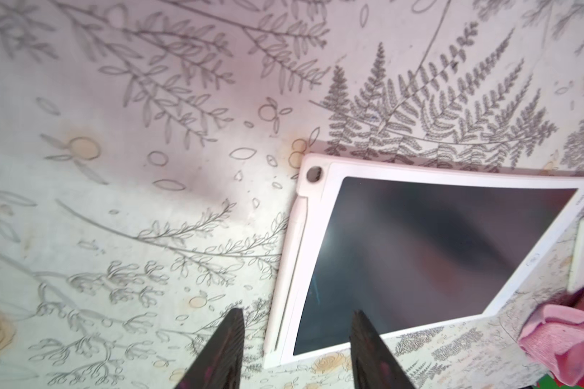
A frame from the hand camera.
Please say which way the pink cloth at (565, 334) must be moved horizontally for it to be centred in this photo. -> left
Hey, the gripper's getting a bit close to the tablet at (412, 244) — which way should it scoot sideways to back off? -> left
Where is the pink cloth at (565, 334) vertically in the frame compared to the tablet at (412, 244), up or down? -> down
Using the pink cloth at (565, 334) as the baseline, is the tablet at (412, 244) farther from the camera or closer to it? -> closer
